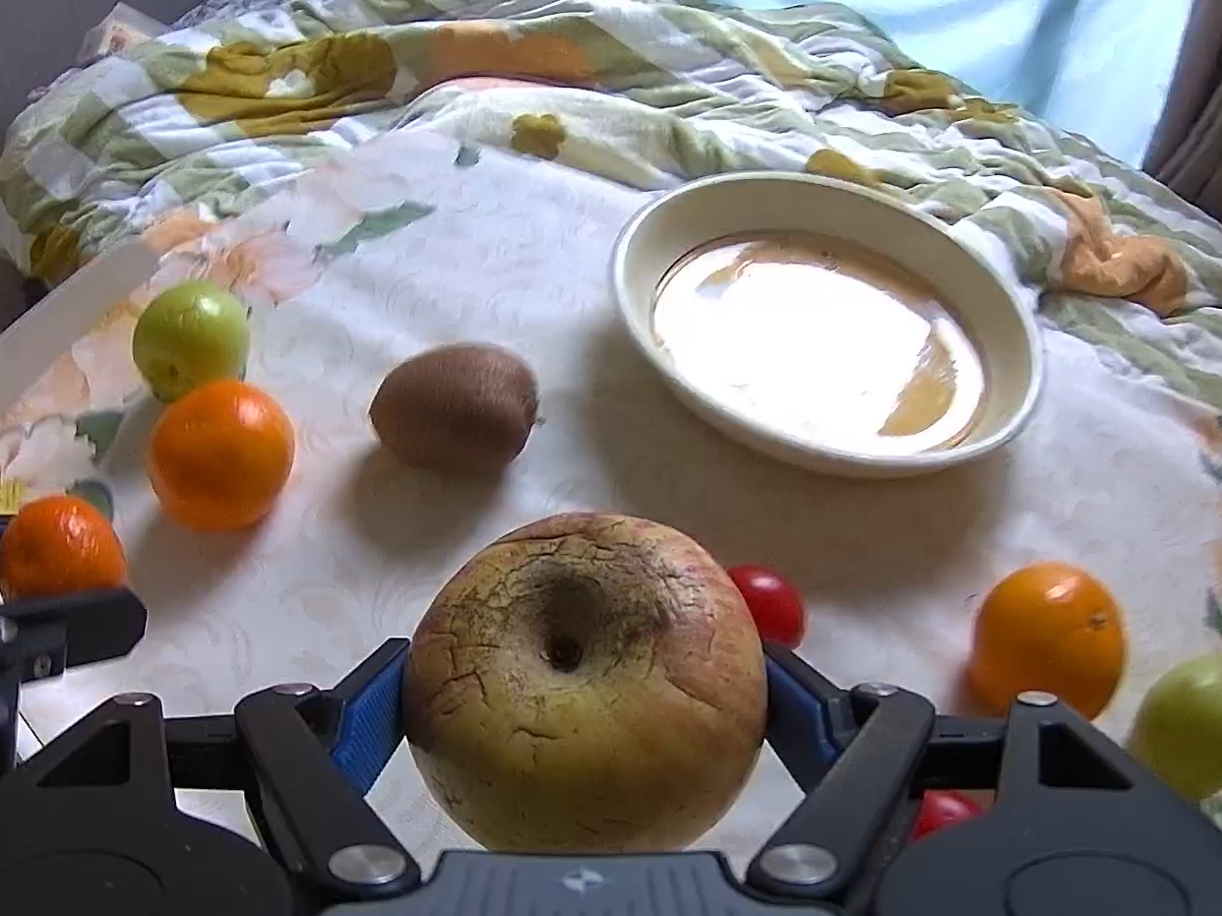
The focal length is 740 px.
Does a 8.1 cm opening suffice to grasp the kiwi at 458,405 across its width?
Yes
What's the z-distance of the large wrinkled apple at 585,681 from the camera?
10.6 cm
Of the empty cream bowl at 826,189 and the green fruit at 192,341, which is a longer way from the camera?
The empty cream bowl
